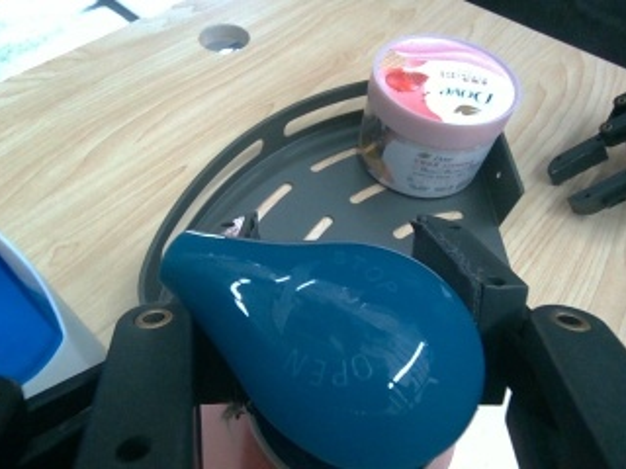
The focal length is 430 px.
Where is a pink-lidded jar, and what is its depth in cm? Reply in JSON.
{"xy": [443, 92], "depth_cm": 26.6}
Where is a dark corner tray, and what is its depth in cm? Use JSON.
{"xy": [270, 161], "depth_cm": 31.7}
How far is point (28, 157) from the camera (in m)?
0.312
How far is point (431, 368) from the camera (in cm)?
6.9
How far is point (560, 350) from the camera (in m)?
0.063
